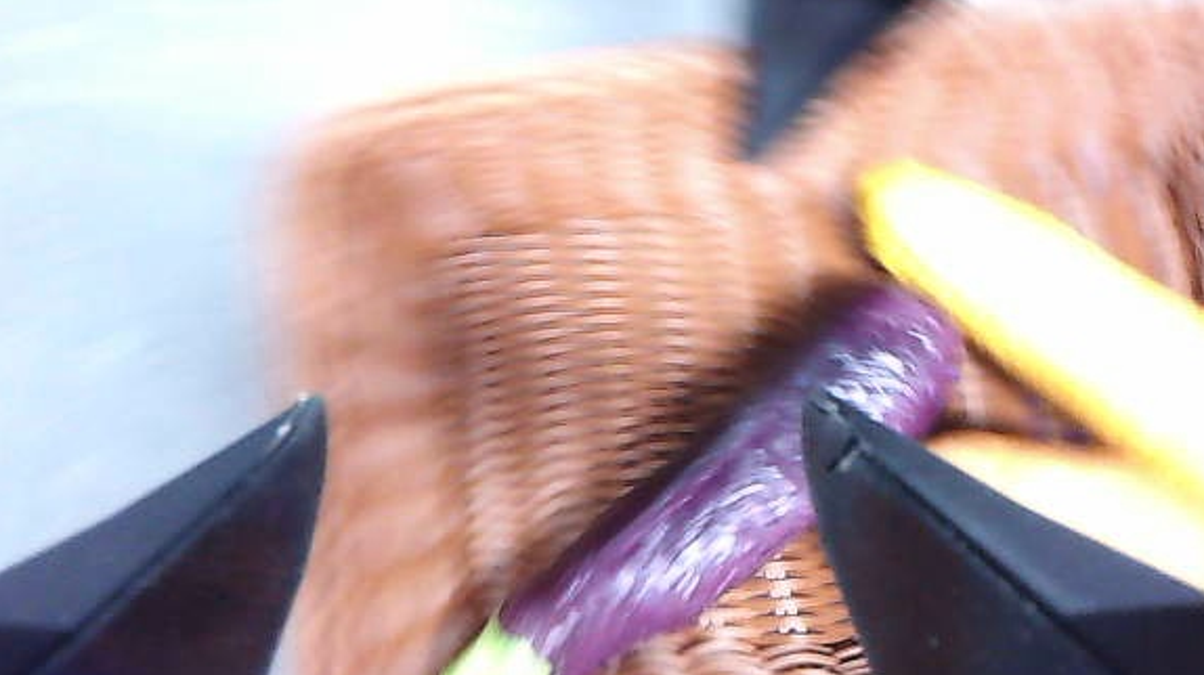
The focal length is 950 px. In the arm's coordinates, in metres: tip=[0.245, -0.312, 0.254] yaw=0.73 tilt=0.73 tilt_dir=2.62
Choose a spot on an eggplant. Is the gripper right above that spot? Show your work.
Eggplant: at (739, 506)
Going straight down, the gripper lands at: (698, 485)
Error right in the image ~ 0.010 m
Error up in the image ~ -0.005 m
Image right, in the arm's axes = (cos(yaw), sin(yaw)) = (cos(0.73), sin(0.73)) = (0.745, 0.667)
Image up, in the arm's axes = (-sin(yaw), cos(yaw)) = (-0.667, 0.745)
Move = error right * image right + error up * image up = 0.010 * (0.745, 0.667) + (-0.005) * (-0.667, 0.745) = (0.011, 0.003) m
Target = tip + move = (0.245, -0.312) + (0.011, 0.003) = (0.256, -0.309) m
Distance to move = sqrt(0.011**2 + 0.003**2) = 0.011 m
Lined up (within 0.02 m)? 0.011 < 0.02, so yes
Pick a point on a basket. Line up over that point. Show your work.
Basket: at (510, 273)
Going straight down, the gripper lands at: (698, 485)
Error right in the image ~ -0.052 m
Error up in the image ~ 0.063 m
Image right, in the arm's axes = (cos(yaw), sin(yaw)) = (cos(0.73), sin(0.73)) = (0.745, 0.667)
Image up, in the arm's axes = (-sin(yaw), cos(yaw)) = (-0.667, 0.745)
Move = error right * image right + error up * image up = -0.052 * (0.745, 0.667) + 0.063 * (-0.667, 0.745) = (-0.081, 0.012) m
Target = tip + move = (0.245, -0.312) + (-0.081, 0.012) = (0.164, -0.300) m
Distance to move = sqrt((-0.081)**2 + 0.012**2) = 0.082 m
Lined up before the move (within 0.02 m)? 0.082 >= 0.02, so no
